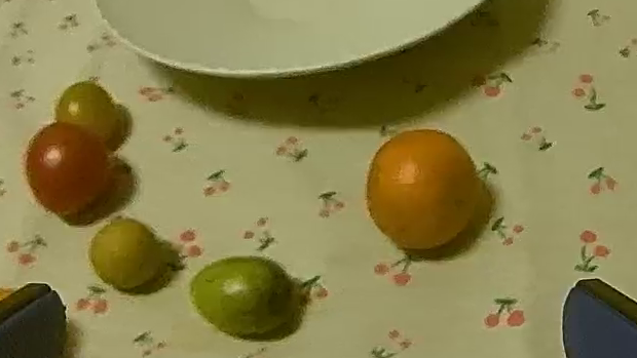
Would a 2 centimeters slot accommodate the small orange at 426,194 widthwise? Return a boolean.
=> false
